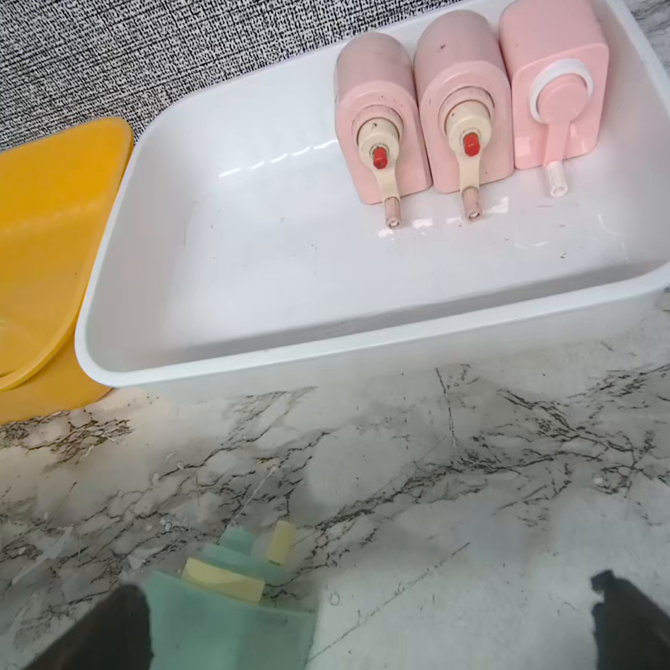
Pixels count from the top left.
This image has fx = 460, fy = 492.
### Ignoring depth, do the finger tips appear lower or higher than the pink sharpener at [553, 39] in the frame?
Lower.

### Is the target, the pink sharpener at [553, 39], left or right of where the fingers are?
Right.

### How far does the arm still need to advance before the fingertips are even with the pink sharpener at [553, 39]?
0.252m.

